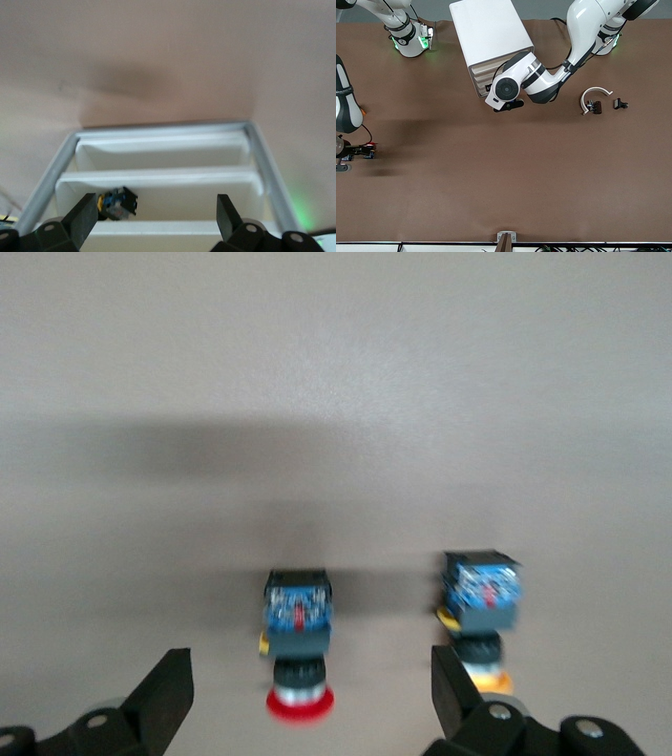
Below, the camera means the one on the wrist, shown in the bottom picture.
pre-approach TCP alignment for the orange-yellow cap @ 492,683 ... 96 millimetres to the right and 45 millimetres down
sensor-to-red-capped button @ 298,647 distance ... 209 millimetres
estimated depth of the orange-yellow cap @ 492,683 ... 223 millimetres
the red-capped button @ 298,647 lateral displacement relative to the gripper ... 9 millimetres to the left
